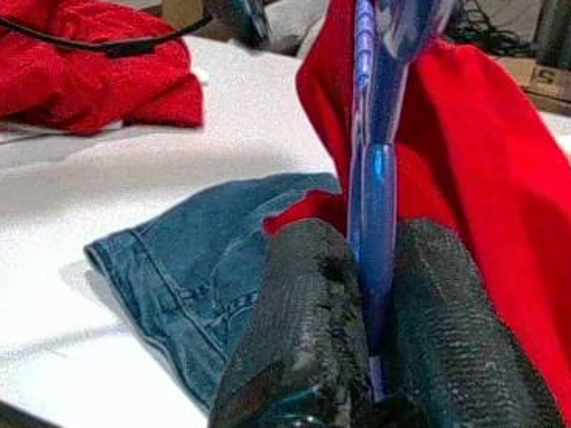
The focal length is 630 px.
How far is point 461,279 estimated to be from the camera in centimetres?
7.2

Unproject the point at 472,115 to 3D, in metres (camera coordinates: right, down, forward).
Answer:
(0.071, -0.037, 0.236)

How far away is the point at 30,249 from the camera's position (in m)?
0.455

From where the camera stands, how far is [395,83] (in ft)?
0.247

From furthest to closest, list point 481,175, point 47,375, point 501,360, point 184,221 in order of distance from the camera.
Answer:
point 184,221, point 47,375, point 481,175, point 501,360

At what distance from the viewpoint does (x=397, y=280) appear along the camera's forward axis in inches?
3.03

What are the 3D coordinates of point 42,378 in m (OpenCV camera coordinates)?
(-0.133, 0.090, 0.354)

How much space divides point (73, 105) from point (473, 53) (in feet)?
1.459

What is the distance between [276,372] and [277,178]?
451 millimetres

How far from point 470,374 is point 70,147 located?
0.592 metres

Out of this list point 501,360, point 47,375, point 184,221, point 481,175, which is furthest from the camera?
point 184,221

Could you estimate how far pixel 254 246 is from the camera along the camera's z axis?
0.390 m

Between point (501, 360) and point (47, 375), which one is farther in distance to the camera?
point (47, 375)

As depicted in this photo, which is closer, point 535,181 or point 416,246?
point 416,246

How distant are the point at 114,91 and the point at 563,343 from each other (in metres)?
0.486

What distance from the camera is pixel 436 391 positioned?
0.198ft

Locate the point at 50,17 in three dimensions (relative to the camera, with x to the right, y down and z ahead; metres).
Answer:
(-0.229, -0.192, 0.624)

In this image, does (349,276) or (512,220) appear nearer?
(349,276)

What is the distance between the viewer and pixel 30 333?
0.382 meters

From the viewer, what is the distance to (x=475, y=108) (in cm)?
23.8

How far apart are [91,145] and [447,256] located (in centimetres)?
57.7

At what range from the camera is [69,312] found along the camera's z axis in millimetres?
401

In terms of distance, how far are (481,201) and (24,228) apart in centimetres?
36.5
